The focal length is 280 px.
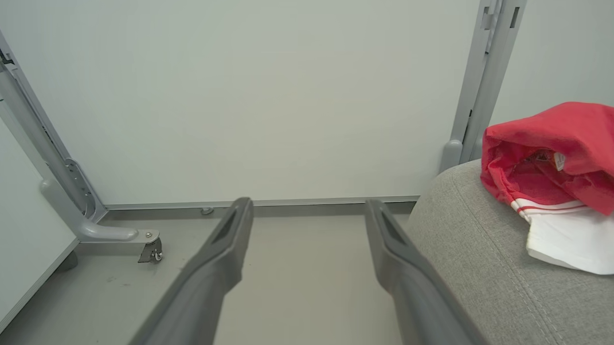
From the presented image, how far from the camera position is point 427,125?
2.108 ft

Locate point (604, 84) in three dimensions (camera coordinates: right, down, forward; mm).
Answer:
(617, -184, 574)

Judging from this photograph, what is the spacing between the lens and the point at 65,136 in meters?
0.687

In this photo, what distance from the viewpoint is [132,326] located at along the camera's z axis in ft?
1.863

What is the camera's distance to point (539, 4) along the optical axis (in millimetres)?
510

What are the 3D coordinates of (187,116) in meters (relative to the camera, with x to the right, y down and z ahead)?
(-0.278, -0.131, 0.651)

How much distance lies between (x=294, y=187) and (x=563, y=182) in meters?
0.552

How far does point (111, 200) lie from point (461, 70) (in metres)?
0.962

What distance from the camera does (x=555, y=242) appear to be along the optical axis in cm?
24.0

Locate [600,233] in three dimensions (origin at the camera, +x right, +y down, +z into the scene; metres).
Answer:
(0.262, 0.054, 0.245)

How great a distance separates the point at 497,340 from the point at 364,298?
0.382 meters

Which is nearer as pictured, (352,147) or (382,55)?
(382,55)

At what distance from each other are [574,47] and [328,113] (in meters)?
0.492

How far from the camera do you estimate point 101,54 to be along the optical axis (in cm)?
57.6

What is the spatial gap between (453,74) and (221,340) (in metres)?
0.711

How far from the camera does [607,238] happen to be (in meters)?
0.238

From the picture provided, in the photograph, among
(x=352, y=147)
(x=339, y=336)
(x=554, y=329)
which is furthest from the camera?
(x=352, y=147)

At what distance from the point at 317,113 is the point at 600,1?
558mm

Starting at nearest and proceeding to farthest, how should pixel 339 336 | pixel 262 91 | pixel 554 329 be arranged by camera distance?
pixel 554 329 < pixel 339 336 < pixel 262 91

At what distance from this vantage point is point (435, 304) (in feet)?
0.213

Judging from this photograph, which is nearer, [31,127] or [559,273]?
[559,273]

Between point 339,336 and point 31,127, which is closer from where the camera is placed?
point 339,336

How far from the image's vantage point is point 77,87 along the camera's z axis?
0.616m
